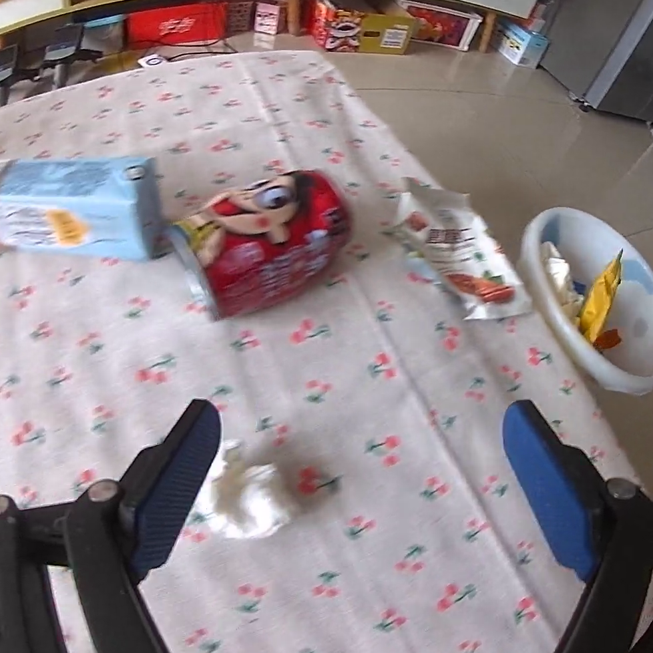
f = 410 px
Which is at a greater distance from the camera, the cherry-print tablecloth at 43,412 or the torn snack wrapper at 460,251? The torn snack wrapper.
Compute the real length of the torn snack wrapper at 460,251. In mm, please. 108 millimetres.
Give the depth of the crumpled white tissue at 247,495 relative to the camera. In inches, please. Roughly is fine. 6 inches.
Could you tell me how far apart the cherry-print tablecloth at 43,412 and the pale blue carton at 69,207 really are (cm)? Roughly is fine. 10 centimetres.
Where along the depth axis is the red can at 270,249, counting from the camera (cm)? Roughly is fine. 18 centimetres.
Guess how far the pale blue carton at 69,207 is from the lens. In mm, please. 163 millimetres.
